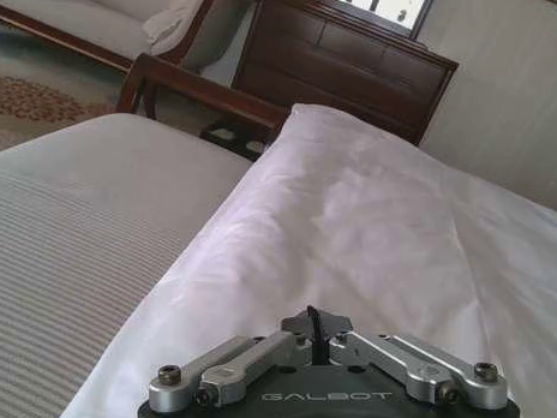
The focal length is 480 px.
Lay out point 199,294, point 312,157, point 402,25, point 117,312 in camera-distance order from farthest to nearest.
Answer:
point 402,25, point 312,157, point 117,312, point 199,294

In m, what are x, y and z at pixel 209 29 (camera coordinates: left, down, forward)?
(0.375, -0.979, 2.599)

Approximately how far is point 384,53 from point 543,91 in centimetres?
115.1

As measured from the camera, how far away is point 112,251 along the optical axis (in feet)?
2.340

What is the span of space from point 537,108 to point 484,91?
0.353 meters

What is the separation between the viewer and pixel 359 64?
8.727 ft

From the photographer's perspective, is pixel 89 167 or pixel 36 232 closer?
pixel 36 232

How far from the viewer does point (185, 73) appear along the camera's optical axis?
1344mm

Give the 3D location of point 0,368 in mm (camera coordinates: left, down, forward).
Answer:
(280, 161, 477)

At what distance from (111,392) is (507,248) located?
27.66 inches

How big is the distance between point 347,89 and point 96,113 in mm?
1374

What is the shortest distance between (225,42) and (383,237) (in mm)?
2565

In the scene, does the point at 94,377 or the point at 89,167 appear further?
the point at 89,167

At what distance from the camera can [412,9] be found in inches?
114.26

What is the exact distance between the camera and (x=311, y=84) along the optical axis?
8.985 feet

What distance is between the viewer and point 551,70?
291.7 cm

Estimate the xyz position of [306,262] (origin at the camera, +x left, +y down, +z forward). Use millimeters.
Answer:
(-33, 62, 545)

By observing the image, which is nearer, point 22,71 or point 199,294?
point 199,294

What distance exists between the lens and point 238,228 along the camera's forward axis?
0.601 metres

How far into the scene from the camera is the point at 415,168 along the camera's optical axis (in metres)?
1.080

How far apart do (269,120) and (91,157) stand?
518 mm

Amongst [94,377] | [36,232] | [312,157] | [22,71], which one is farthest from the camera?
[22,71]

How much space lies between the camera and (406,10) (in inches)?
114.60
